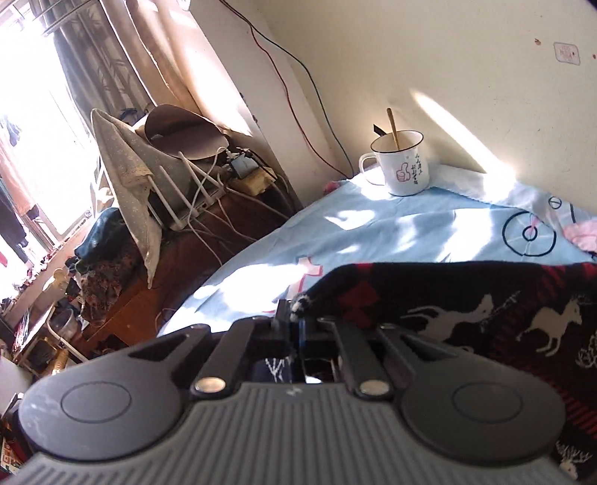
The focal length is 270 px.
sensor-to-spot at x=172, y=205 distance (metres) = 0.64
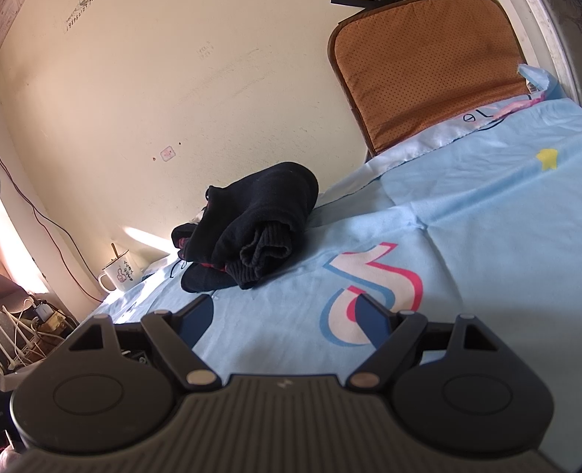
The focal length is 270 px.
sensor-to-spot at x=441, y=118 distance (metres) = 0.38
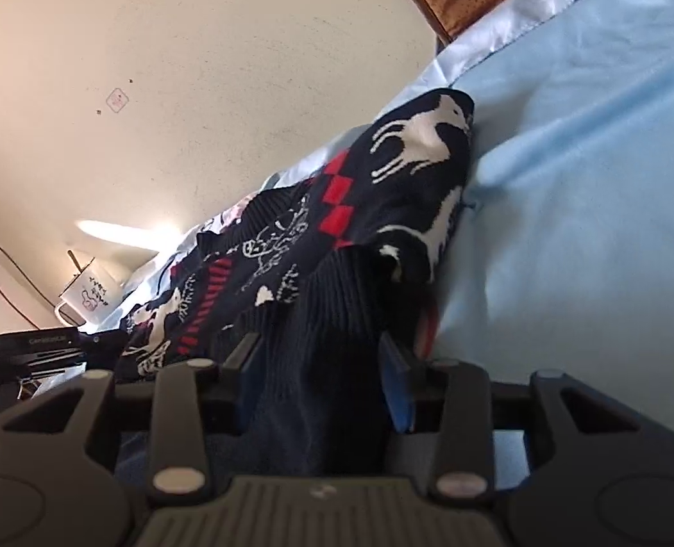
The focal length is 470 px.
sensor-to-spot at x=481, y=73 distance (metres) = 0.30
